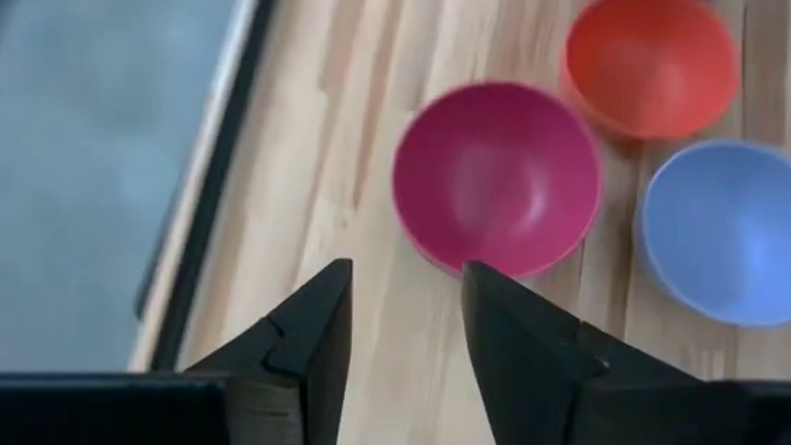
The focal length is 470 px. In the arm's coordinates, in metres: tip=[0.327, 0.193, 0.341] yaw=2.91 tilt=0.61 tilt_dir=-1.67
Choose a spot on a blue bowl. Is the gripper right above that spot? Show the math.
Blue bowl: at (736, 213)
Where the gripper would land: (420, 316)
Offset right in the image ≈ 0.288 m
Offset up in the image ≈ 0.089 m
Image right, in the arm's axes = (cos(yaw), sin(yaw)) = (cos(2.91), sin(2.91)) = (-0.973, 0.230)
Image up, in the arm's axes = (-sin(yaw), cos(yaw)) = (-0.230, -0.973)
Move = offset right * image right + offset up * image up = 0.288 * (-0.973, 0.230) + 0.089 * (-0.230, -0.973) = (-0.301, -0.020) m
Goal = tip + move = (0.327, 0.193) + (-0.301, -0.020) = (0.026, 0.173) m
Distance to move = sqrt((-0.301)^2 + (-0.020)^2) = 0.302 m
Lined up (within 0.02 m)? 0.302 >= 0.02, so no
